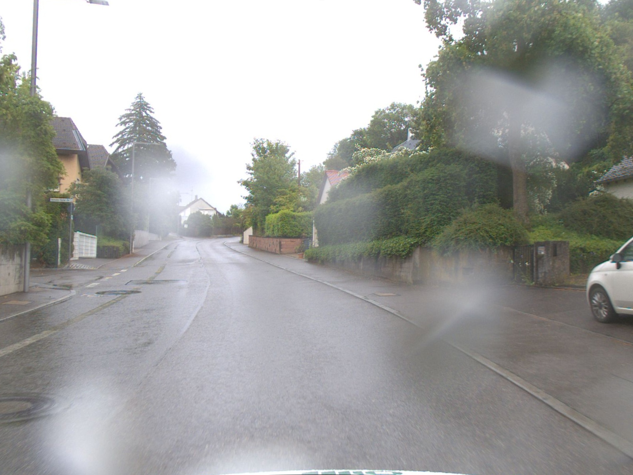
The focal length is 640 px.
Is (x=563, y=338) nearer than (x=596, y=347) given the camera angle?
No

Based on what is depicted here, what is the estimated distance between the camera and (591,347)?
809 centimetres

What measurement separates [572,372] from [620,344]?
69.5 inches

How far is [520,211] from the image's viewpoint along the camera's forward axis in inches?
764

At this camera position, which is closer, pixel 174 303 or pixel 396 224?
pixel 174 303

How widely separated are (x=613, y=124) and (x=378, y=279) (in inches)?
379

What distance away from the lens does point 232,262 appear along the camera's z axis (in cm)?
3752

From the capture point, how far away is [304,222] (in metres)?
52.4

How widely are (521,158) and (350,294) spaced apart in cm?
736

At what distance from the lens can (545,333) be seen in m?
9.21

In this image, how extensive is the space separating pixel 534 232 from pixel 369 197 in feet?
28.2

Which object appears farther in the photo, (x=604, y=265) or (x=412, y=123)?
(x=412, y=123)

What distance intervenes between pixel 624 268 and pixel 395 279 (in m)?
12.0

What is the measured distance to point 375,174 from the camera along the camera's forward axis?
3038 centimetres

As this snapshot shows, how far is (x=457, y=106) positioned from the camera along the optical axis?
65.2 ft

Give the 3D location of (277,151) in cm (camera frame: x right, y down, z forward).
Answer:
(-443, -927, 7244)

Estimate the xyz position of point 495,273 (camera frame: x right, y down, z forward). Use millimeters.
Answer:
(4968, 952, 17699)

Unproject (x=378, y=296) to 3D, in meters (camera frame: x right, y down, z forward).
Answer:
(1.49, 1.35, 15.38)

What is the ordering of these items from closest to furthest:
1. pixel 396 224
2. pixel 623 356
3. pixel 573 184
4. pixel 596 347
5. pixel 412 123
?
pixel 623 356
pixel 596 347
pixel 396 224
pixel 412 123
pixel 573 184

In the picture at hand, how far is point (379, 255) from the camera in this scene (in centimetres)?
2461

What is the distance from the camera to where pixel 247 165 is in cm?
7450

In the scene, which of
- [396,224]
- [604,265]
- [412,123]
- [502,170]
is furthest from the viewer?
[412,123]

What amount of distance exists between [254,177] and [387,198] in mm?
40442
